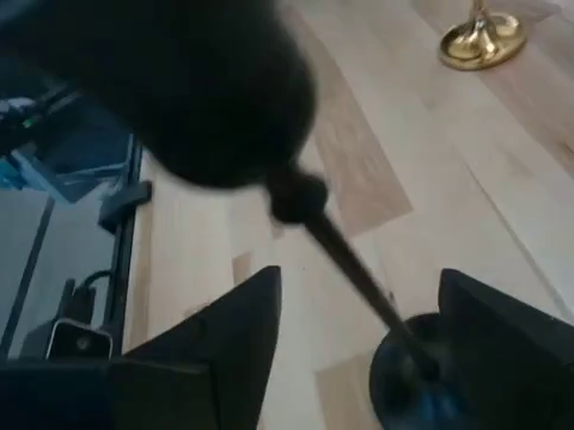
### Up or down in my own frame, to aim at the gold holder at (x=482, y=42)?
Up.

### please estimate depth for the gold holder
[inches]
~11.8 inches.

### Give the horizontal offset in the image from the fingertips to the gold holder. [inches]
Right by 4.3 inches.

